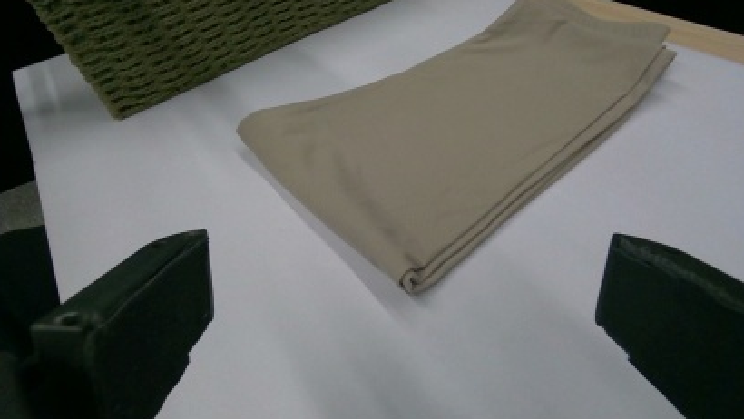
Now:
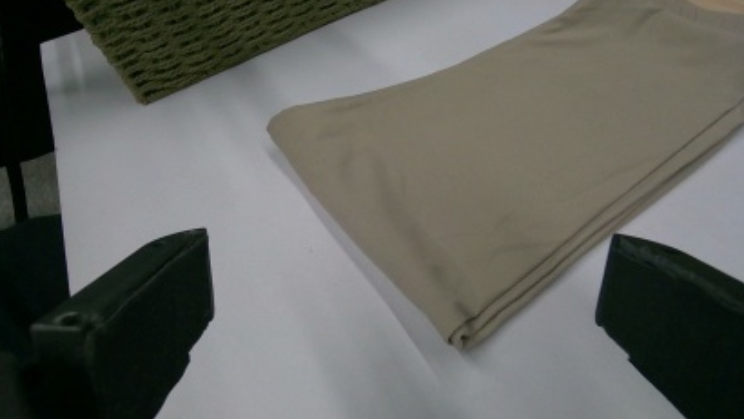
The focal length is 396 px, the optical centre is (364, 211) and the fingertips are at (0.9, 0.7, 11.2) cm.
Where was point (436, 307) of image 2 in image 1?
[388, 258]
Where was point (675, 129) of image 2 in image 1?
[583, 113]
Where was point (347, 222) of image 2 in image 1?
[311, 200]
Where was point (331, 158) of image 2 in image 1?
[295, 151]
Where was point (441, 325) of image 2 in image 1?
[393, 272]
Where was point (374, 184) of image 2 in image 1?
[334, 168]
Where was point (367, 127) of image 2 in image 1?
[326, 125]
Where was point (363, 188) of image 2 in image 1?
[324, 172]
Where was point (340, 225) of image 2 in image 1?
[305, 205]
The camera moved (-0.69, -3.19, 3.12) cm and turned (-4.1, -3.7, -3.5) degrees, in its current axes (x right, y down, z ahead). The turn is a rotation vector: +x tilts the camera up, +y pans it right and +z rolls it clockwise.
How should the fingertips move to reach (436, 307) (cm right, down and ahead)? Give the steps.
In image 1: (388, 258)
Lens distortion: small
With the camera's turn undone = (388, 258) rotated by (4.1, 3.7, 3.5) degrees = (412, 232)
Disparity in y = 232 − 307 = -75 px
Pixels from centre = 232 − 211 = 21 px
Depth = (focal length × move down − pixels from centre × move ahead) / disparity = (396 × (-3.19) − 21 × 3.12) / (-75) = (-1263.24 − 65.52) / (-75) = -1328.76 / (-75) = 17.7 cm
Right of the camera = (x − centre x) × depth / focal length = (436 − 364) × 17.7 / 396 = 3.2 cm
Down from the camera = (y − centre y) × depth / focal length = (307 − 211) × 17.7 / 396 = 4.3 cm
Offset = (right, down, depth) − fingertips = (3.2, 4.3, 17.7) − (0.9, 0.7, 11.2) = (2.3, 3.6, 6.5) cm
Between the fingers? no
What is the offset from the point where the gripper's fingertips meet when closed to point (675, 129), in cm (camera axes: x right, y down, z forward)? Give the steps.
In image 1: (583, 113)
Lens distortion: small
With the camera's turn undone = (583, 113) rotated by (4.1, 3.7, 3.5) degrees = (629, 93)
Disparity in x = 629 − 675 = -46 px
Pixels from centre = 629 − 364 = 265 px
Depth = (focal length × move right − pixels from centre × move ahead) / disparity = (396 × (-0.69) − 265 × 3.12) / (-46) = (-273.24 − 826.8) / (-46) = -1100.04 / (-46) = 23.9 cm
Right of the camera ≈ 19.0 cm
Down from the camera ≈ -5.0 cm
Offset = (right, down, depth) − fingertips = (19.0, -5.0, 23.9) − (0.9, 0.7, 11.2) = (18.1, -5.7, 12.7) cm
Between the fingers? no
